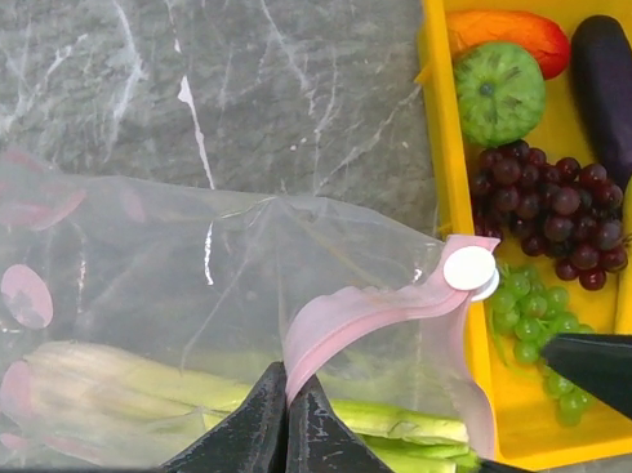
1. Checking: how far is the round green fruit from my camera right now?
1. 13.4 centimeters
2. 22.8 centimeters
3. 7.9 centimeters
4. 38.8 centimeters
4
2. Teleop here, how wide is the round green fruit so I can set the jaws?
1. 6.0 centimeters
2. 2.8 centimeters
1
3. Quick one: depth of the eggplant?
1. 45.2 centimeters
2. 24.0 centimeters
1
